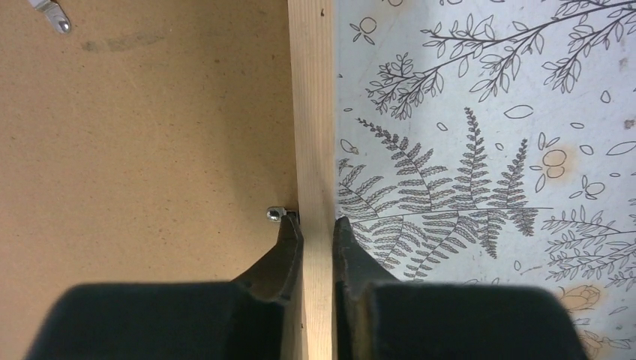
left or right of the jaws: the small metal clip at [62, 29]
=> Going by the photo, left.
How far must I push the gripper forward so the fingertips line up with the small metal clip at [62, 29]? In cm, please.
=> 4.3 cm.
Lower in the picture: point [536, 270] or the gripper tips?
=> Point [536, 270] is lower in the picture.
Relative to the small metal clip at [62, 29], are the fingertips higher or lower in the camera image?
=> In the camera image, the fingertips appear lower than the small metal clip at [62, 29].
